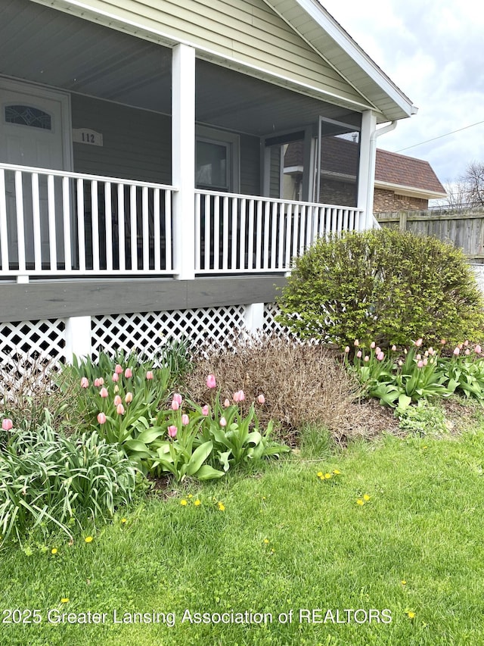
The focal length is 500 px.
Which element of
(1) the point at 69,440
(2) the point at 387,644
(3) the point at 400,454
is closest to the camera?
(2) the point at 387,644

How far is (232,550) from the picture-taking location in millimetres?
2625

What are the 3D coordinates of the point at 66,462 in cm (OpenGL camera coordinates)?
(-101, -81, -291)

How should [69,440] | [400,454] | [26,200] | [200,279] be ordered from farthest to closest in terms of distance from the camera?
[26,200]
[200,279]
[400,454]
[69,440]

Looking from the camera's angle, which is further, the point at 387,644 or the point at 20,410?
the point at 20,410

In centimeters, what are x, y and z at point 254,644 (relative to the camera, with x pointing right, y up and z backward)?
(5, -133, -208)

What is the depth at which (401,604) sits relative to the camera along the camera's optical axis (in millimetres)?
2275

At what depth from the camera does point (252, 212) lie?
249 inches

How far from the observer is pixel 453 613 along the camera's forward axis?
224 centimetres

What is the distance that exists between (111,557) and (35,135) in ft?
21.0

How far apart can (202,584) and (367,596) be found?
77 cm

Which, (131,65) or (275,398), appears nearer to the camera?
(275,398)

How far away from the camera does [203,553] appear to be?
2611mm

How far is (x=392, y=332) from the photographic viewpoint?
542 cm

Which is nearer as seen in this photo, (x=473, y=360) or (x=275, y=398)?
(x=275, y=398)

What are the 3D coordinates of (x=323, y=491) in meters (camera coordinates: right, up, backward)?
(0.53, -1.09, -3.25)

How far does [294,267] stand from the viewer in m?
6.80

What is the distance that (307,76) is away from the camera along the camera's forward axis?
6.63 metres

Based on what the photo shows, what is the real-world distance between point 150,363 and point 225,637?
9.11ft

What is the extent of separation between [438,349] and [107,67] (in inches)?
208

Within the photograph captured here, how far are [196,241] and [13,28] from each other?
9.64 ft

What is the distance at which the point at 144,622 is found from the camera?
2176 mm

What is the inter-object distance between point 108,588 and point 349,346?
395cm
